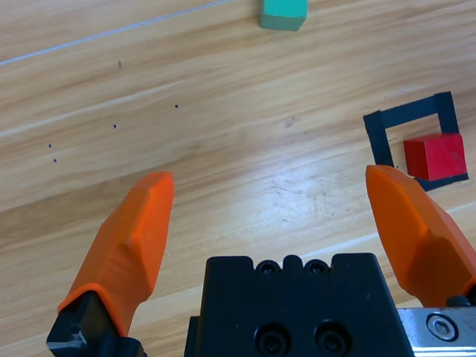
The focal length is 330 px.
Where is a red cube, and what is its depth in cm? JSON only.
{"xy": [434, 156], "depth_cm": 32.0}
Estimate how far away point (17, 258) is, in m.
0.342
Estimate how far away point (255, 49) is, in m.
0.339
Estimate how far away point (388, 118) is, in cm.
35.5
